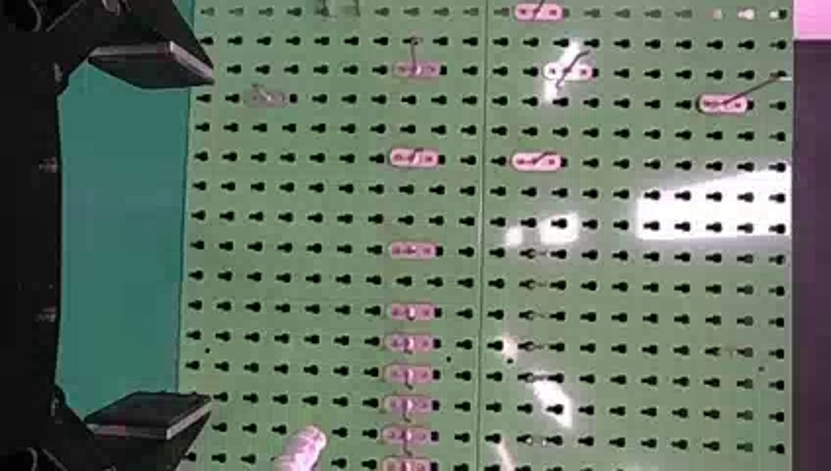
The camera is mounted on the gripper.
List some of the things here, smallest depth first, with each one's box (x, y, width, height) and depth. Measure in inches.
- pink pegboard hook: [698, 94, 53, 22], 26.9 in
- pink pegboard hook: [382, 426, 51, 23], 27.0 in
- pink pegboard hook: [384, 394, 49, 28], 27.0 in
- pink pegboard hook: [384, 365, 51, 26], 27.0 in
- pink pegboard hook: [512, 151, 50, 22], 27.1 in
- green pegboard: [180, 0, 612, 471], 27.1 in
- pink pegboard hook: [390, 304, 47, 18], 27.2 in
- pink pegboard hook: [384, 334, 51, 19], 27.2 in
- pink pegboard hook: [394, 37, 47, 41], 27.4 in
- pink pegboard hook: [543, 51, 53, 37], 27.4 in
- pink pegboard hook: [390, 241, 51, 18], 27.4 in
- pink pegboard hook: [390, 147, 51, 22], 27.5 in

